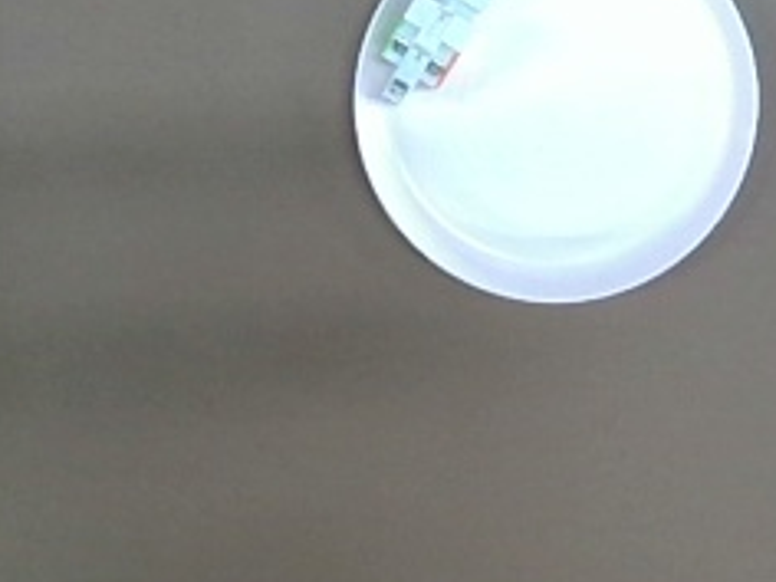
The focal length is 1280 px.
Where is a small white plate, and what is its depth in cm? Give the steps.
Location: (580, 152)
Opposite edges: (356, 101), (757, 101)
Apparent size = 757 - 356 = 401 px
True size ~ 18.3 cm
Distance from the camera = focal length * true size / apparent size = 1280 * 18.3 / 401 = 58.4 cm
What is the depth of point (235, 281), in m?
0.61
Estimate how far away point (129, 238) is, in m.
0.61
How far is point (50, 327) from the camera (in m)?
0.62
